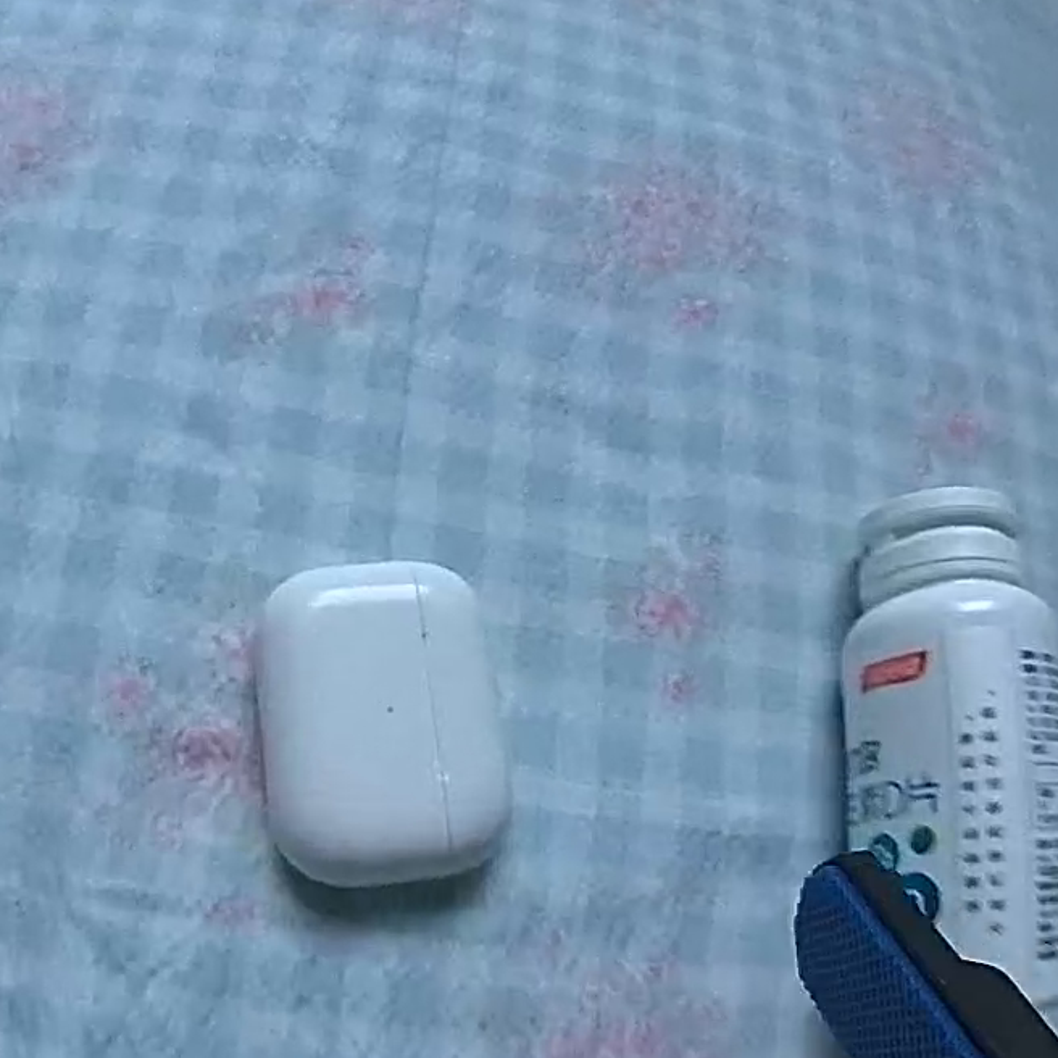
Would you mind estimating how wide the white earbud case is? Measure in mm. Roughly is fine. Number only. 43
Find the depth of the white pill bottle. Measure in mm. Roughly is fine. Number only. 165
